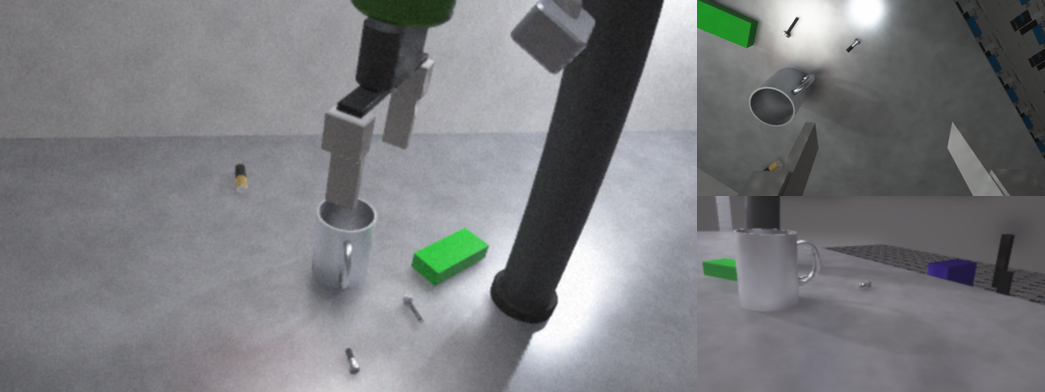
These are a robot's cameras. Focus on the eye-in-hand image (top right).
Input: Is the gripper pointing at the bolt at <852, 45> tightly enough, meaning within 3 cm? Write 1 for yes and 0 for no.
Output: 0
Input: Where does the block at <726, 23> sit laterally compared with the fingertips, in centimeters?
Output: left by 26.4
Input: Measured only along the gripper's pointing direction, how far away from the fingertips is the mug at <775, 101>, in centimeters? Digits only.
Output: 27.1
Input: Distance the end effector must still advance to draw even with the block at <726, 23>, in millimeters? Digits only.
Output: 271
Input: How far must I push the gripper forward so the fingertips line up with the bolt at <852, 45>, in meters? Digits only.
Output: 0.284
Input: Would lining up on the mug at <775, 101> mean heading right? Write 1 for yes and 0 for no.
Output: 0
